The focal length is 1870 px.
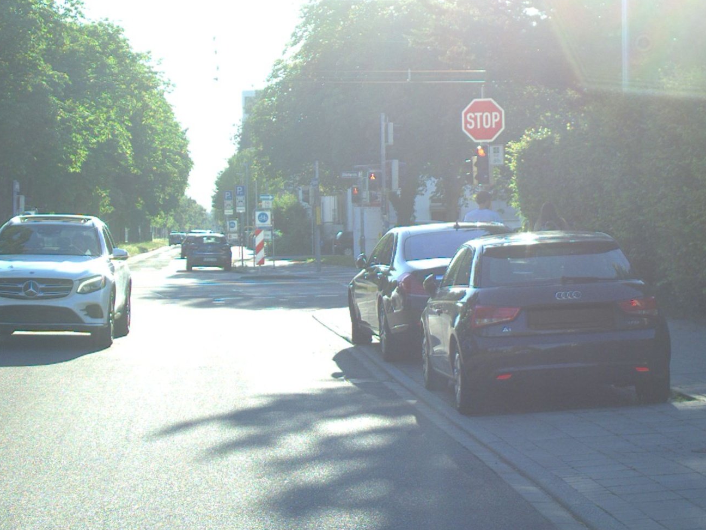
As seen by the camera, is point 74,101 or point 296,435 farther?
point 74,101

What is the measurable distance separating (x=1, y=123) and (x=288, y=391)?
4882 centimetres

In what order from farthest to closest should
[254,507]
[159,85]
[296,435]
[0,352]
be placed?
[159,85] > [0,352] > [296,435] > [254,507]

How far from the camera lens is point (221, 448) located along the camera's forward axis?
1289 cm

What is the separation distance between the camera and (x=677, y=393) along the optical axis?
1465 cm

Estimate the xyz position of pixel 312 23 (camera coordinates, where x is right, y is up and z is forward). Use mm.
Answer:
(-1648, 9762, 75920)

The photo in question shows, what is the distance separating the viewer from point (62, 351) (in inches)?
888

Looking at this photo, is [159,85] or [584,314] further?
[159,85]

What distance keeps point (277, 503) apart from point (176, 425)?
13.9 feet

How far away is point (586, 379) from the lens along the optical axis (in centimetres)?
1433

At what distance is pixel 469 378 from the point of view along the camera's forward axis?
1516 centimetres

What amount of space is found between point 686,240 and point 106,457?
540 inches

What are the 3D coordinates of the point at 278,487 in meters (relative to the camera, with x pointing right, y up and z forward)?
(-0.44, -1.29, 10.93)

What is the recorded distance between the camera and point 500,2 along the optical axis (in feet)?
123

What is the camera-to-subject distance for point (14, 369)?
19879 mm

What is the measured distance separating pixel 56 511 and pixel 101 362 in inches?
430

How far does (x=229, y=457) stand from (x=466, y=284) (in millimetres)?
4337

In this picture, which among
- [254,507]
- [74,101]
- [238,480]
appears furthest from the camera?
[74,101]

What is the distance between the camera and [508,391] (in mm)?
14413

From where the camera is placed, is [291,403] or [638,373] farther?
[291,403]

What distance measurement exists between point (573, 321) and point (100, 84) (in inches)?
2424

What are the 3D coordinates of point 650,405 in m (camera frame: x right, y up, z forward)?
(2.33, -1.10, 14.76)

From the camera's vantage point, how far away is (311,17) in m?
74.2
